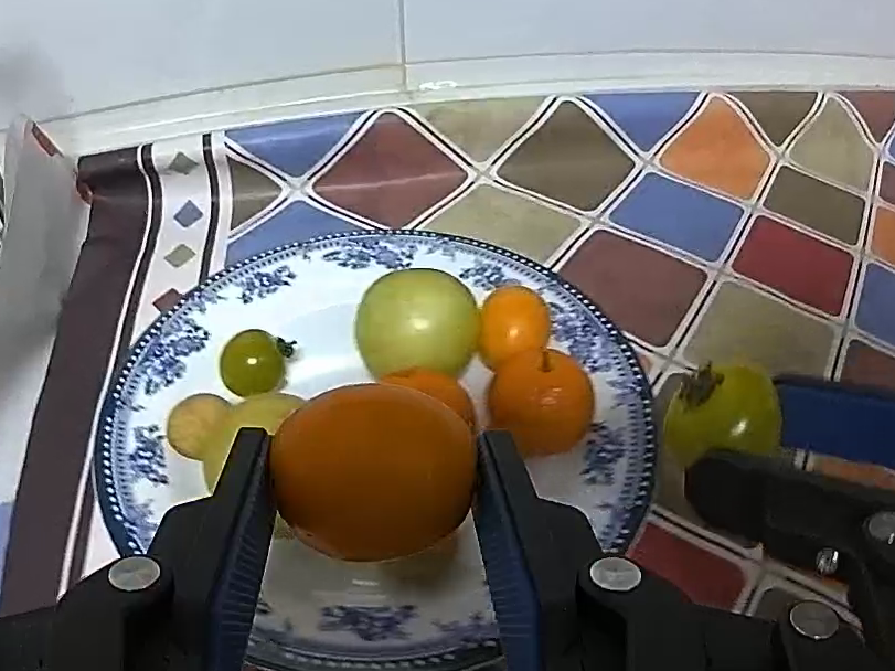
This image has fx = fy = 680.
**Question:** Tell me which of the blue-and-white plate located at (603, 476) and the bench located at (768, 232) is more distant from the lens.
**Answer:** bench

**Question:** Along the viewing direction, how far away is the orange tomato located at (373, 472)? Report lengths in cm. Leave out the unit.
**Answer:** 10.5

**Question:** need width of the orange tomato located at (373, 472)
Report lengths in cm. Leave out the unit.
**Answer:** 3.4

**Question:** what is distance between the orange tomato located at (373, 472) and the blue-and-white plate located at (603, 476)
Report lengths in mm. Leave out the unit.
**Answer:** 157

